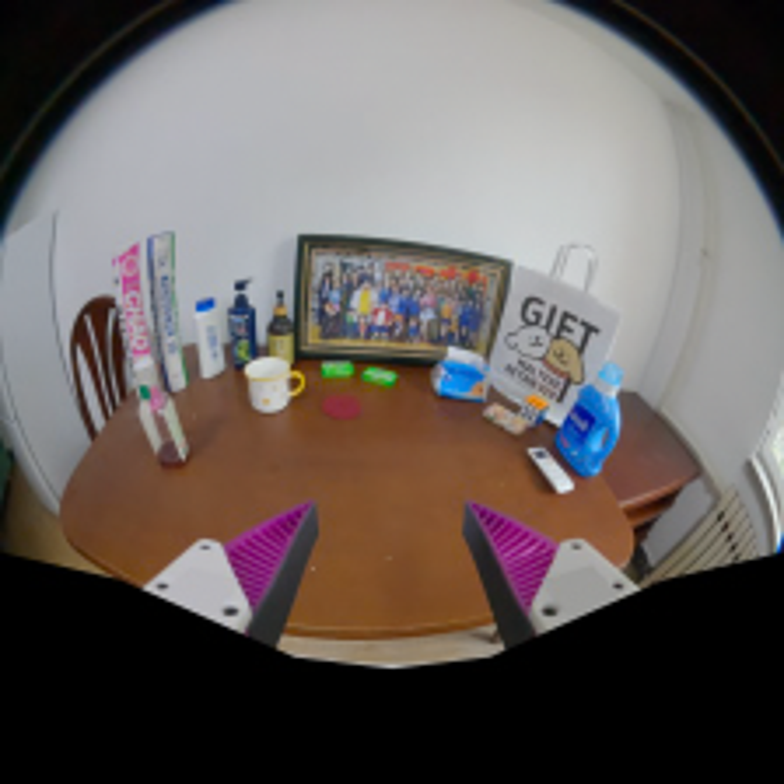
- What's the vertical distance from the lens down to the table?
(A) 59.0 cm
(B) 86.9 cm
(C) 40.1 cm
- (C) 40.1 cm
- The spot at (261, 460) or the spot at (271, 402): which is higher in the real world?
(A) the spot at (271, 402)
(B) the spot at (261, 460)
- (A) the spot at (271, 402)
